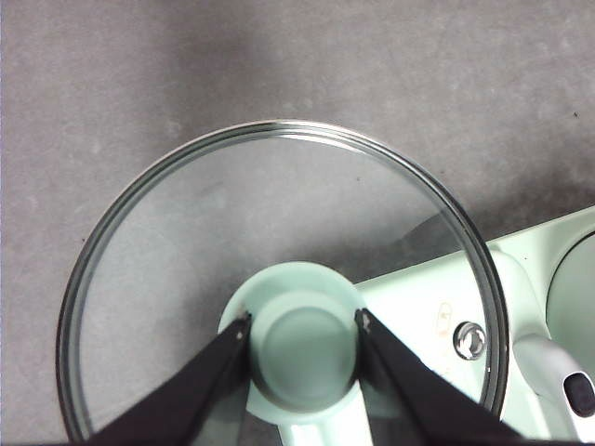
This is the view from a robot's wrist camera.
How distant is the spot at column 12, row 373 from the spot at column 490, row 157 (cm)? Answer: Approximately 43.7cm
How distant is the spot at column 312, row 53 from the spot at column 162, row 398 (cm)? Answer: Approximately 36.4cm
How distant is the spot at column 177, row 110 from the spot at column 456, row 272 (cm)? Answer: Approximately 26.4cm
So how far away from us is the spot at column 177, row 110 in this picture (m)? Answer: Approximately 0.366m
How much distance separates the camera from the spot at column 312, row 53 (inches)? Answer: Approximately 15.3in
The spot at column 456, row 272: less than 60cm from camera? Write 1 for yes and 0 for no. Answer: 1
